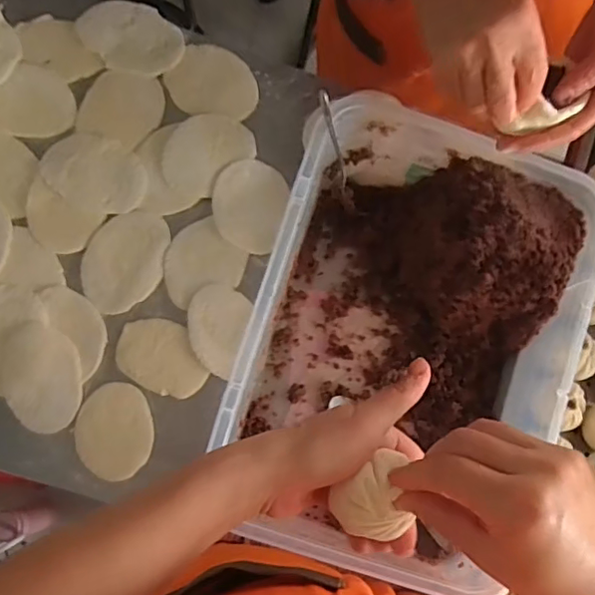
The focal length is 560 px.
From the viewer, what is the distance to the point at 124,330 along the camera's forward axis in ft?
1.843

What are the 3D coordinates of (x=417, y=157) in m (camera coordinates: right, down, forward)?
(0.109, -0.119, 0.553)

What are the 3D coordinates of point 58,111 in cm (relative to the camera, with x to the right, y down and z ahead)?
(-23.9, -17.6, 60.8)

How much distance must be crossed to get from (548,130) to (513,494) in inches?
12.30

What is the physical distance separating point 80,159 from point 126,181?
49 mm

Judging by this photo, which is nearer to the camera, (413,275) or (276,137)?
(413,275)

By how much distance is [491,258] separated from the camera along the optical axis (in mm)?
519

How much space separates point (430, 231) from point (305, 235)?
0.122 metres

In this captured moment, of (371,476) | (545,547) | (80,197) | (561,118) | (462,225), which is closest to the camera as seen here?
(545,547)

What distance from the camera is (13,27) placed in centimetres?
61.7

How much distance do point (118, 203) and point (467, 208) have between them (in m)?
0.336

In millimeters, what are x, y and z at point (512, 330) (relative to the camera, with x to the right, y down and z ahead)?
(207, 36, 546)

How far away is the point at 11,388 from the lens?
0.527m

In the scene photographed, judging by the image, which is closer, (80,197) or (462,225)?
(462,225)

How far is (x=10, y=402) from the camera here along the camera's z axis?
52.6 cm

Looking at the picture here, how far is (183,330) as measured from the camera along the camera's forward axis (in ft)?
1.864

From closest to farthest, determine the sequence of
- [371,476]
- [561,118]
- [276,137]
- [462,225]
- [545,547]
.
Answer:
[545,547]
[371,476]
[561,118]
[462,225]
[276,137]

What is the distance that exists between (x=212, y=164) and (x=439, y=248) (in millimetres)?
242

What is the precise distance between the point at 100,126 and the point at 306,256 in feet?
0.789

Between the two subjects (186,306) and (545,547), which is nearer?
(545,547)

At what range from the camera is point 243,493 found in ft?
0.917

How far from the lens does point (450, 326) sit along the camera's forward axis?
1.825 feet

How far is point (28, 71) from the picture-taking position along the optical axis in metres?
0.607
